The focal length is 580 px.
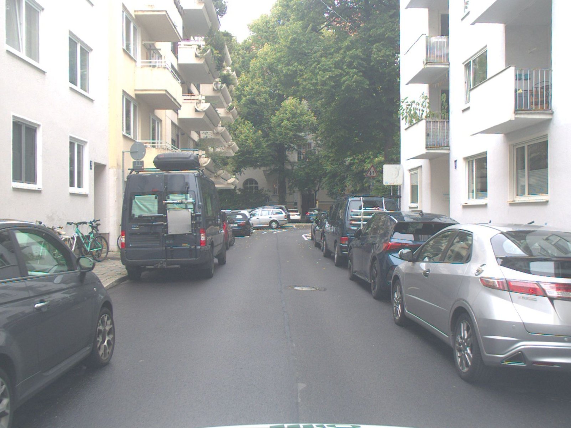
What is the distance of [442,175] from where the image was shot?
2091 centimetres

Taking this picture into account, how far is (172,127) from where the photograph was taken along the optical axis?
28643 mm

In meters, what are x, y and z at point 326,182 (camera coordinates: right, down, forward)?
(4.04, -2.96, 57.50)

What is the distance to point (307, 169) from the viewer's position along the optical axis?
2324 inches

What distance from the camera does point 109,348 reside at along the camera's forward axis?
5766 millimetres

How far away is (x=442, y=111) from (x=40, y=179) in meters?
14.0

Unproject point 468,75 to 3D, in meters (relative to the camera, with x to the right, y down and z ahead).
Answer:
(5.52, -3.99, 17.36)

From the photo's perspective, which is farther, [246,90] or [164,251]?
[246,90]

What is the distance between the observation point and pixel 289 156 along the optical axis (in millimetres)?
70021

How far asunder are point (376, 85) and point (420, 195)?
39.8 feet

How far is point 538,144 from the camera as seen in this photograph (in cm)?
1451

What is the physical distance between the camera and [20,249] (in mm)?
4286

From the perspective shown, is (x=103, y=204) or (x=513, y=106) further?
(x=103, y=204)

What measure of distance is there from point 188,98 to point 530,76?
21.3 m

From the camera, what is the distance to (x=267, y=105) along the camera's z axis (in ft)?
190

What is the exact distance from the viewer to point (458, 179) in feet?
59.0

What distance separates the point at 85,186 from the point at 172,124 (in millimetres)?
12410

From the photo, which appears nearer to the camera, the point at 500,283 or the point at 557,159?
the point at 500,283

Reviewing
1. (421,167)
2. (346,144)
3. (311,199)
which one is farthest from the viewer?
(311,199)

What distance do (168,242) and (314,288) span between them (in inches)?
133

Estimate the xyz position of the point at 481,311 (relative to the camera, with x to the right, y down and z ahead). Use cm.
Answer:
(176, 84, 519)

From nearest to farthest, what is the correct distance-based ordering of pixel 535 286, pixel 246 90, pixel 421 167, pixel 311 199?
pixel 535 286, pixel 421 167, pixel 246 90, pixel 311 199

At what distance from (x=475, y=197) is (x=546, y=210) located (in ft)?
14.6
